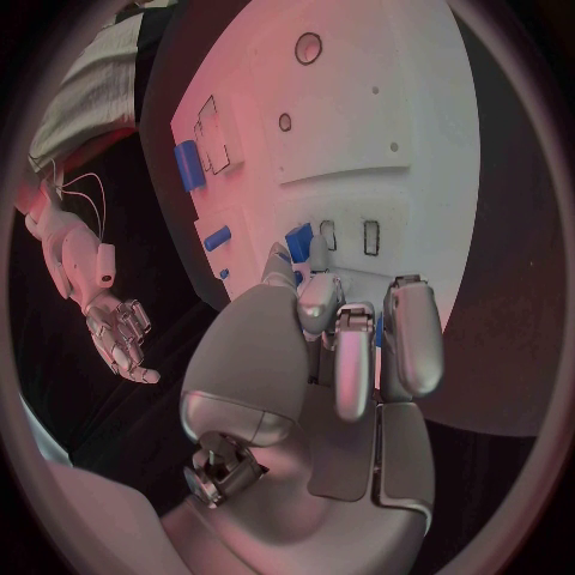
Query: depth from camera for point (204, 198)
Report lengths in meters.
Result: around 0.222 meters
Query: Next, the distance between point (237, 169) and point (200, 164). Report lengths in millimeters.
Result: around 77 millimeters
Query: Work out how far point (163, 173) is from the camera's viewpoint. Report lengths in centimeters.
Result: around 27.3 centimeters
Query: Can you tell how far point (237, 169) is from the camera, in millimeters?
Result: around 163 millimeters
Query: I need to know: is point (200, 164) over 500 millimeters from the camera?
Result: nope
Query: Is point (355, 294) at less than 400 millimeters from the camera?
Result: yep
